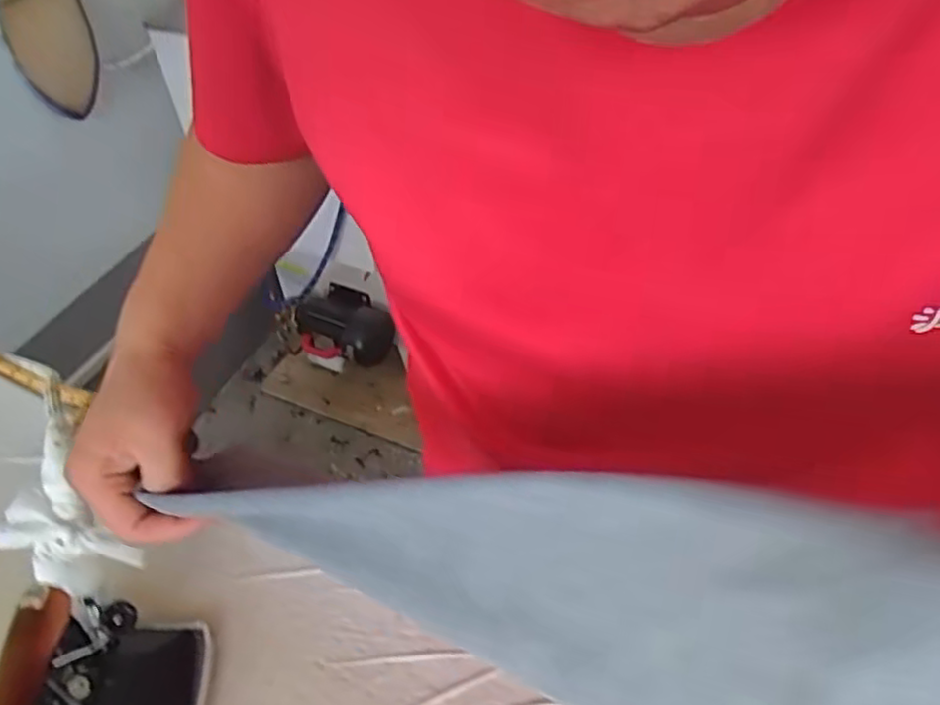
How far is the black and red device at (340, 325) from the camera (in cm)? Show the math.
Opposite edges: (300, 302), (392, 350)
Real size ≈ 21.4 cm
Apparent size = √((392 - 300)² + (350 - 302)²) = 104 px
Focal length ≈ 690 px
Depth = focal length × real size / apparent size = 690 × 21.4 / 104 = 142.0 cm
